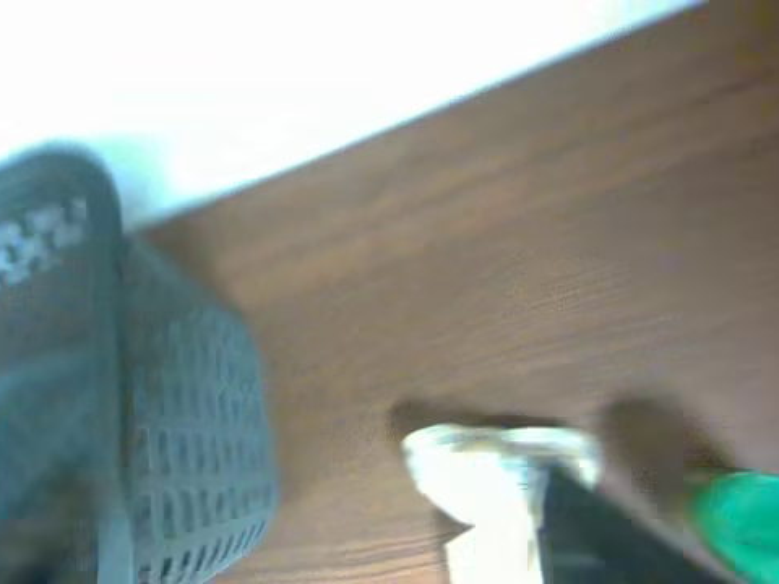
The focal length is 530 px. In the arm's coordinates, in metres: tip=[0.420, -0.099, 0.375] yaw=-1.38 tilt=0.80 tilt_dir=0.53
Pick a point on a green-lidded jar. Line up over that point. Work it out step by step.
Green-lidded jar: pixel (761, 518)
Going straight down, the gripper lands at: (460, 468)
Gap right in the picture ≈ 0.171 m
Gap up in the picture ≈ -0.026 m
Picture right, in the arm's axes = (cos(yaw), sin(yaw)) = (cos(-1.38), sin(-1.38)) = (0.190, -0.982)
Picture up, in the arm's axes = (-sin(yaw), cos(yaw)) = (0.982, 0.190)
Move = gap right × picture right + gap up × picture up = 0.171 × (0.190, -0.982) + (-0.026) × (0.982, 0.190) = (0.007, -0.173) m
Goal = tip + move = (0.420, -0.099) + (0.007, -0.173) = (0.427, -0.272) m
Length of the move = √(0.007² + (-0.173)²) = 0.173 m
Lined up before moving (within 0.02 m)? 0.173 ≥ 0.02, so no
